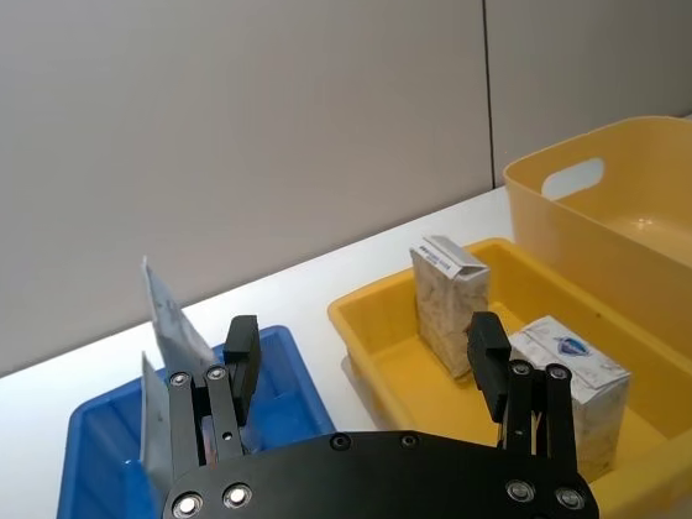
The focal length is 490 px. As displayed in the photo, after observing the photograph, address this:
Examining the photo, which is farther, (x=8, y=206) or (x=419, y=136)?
(x=419, y=136)

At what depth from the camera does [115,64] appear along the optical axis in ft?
1.405

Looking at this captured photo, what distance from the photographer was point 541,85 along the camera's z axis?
0.665 meters

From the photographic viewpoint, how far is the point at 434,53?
22.49 inches

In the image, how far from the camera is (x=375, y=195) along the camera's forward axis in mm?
622

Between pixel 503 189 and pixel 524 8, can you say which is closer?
pixel 524 8

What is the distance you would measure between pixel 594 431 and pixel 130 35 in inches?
18.19

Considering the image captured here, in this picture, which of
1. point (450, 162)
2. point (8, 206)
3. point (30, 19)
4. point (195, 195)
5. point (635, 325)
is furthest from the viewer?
point (450, 162)

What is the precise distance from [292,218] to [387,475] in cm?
48.3

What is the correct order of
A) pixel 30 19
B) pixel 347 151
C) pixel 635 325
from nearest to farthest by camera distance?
pixel 635 325 < pixel 30 19 < pixel 347 151

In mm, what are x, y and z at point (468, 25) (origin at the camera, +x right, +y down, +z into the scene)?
(144, -274, 574)

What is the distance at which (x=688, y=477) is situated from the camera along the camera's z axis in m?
0.280

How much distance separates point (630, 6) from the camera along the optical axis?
66.9cm

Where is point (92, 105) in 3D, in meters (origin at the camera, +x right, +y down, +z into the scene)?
(-0.226, -0.137, 0.433)

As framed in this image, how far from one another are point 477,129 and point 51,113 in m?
0.489

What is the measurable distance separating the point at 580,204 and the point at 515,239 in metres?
0.117

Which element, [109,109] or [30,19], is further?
[109,109]

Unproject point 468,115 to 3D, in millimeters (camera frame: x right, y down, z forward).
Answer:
(159, -186, 633)

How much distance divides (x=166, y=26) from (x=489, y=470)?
0.453m

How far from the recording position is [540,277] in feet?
1.280

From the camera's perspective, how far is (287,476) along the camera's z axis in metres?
0.114

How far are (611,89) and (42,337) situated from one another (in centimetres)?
81.4

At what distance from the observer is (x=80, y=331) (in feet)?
1.699
